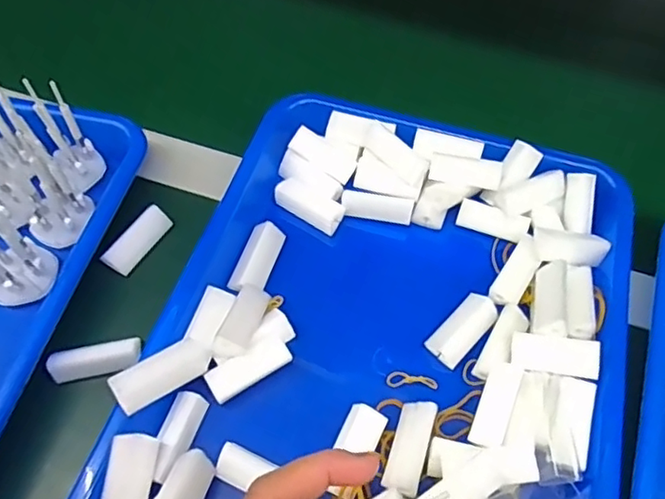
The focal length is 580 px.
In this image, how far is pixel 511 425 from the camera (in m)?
0.298

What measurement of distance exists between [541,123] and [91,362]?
3.108 ft

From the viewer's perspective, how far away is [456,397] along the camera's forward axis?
0.323m

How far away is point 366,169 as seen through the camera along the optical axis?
0.391 meters

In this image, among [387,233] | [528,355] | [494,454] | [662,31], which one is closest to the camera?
[494,454]

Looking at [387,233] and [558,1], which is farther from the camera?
[558,1]

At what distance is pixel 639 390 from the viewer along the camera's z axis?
0.983 ft

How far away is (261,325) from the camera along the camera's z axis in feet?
1.080

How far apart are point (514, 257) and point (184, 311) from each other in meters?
0.196

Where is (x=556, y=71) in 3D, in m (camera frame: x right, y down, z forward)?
(0.408, -0.325, 1.034)

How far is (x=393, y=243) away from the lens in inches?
15.46

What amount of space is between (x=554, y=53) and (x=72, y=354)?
3.208 ft

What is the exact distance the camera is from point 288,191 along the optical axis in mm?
381

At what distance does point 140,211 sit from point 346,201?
130 millimetres

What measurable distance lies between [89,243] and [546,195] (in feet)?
0.922

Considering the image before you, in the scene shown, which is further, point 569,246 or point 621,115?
point 621,115

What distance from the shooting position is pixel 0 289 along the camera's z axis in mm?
348

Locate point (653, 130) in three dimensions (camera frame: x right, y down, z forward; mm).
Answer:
(549, -203, 960)

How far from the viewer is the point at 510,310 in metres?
0.336

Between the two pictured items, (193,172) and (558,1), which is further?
(558,1)

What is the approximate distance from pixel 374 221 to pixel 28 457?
0.239 m

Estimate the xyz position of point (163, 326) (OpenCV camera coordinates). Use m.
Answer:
(-0.090, 0.042, 0.320)

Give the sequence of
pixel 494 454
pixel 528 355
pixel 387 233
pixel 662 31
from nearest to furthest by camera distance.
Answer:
pixel 494 454 → pixel 528 355 → pixel 387 233 → pixel 662 31
